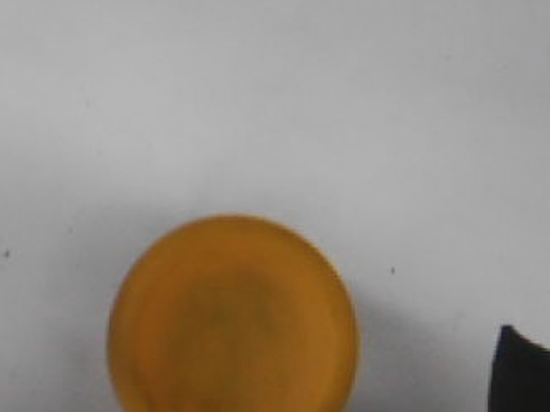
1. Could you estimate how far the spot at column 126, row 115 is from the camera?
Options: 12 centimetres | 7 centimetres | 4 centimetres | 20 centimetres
20 centimetres
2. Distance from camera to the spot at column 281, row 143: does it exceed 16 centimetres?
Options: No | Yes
Yes
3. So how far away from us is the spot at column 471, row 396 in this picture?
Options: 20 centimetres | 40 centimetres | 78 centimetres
20 centimetres
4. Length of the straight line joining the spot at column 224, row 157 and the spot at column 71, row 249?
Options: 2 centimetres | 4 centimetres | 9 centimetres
4 centimetres
